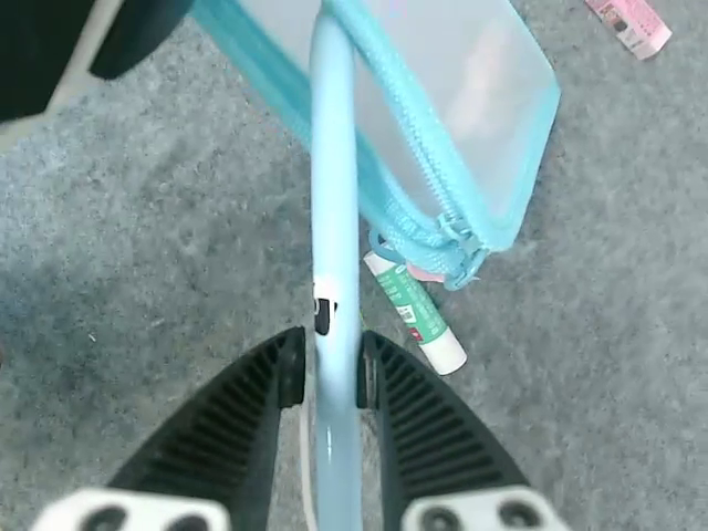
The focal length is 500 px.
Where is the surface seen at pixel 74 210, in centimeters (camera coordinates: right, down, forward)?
(-15.0, -2.9, 26.0)

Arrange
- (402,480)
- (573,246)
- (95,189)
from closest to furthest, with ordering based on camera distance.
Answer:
(402,480), (95,189), (573,246)

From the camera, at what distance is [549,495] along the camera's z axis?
1.020ft

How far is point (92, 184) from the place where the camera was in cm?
26.1

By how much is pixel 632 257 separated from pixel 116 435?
1.048ft

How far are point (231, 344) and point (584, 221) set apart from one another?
0.732 feet

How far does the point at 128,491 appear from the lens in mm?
77

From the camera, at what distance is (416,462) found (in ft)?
0.292

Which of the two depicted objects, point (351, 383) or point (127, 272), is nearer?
point (351, 383)

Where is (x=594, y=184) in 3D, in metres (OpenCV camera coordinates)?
(0.142, -0.051, 0.309)

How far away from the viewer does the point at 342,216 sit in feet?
0.414

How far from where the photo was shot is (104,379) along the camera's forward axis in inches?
10.50

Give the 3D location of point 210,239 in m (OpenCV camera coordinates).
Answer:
(-0.084, -0.015, 0.272)

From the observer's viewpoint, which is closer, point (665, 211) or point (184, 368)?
point (184, 368)

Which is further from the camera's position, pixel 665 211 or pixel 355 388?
pixel 665 211

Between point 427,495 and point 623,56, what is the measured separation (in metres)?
0.320

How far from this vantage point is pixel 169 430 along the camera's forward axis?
9.1 centimetres

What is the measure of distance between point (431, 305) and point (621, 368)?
0.443ft

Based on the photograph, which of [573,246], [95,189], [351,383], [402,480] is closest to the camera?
[402,480]

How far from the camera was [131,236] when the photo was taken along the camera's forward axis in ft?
0.870

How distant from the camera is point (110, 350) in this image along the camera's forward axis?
266mm

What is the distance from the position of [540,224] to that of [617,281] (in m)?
0.063

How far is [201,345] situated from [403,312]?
0.113 meters
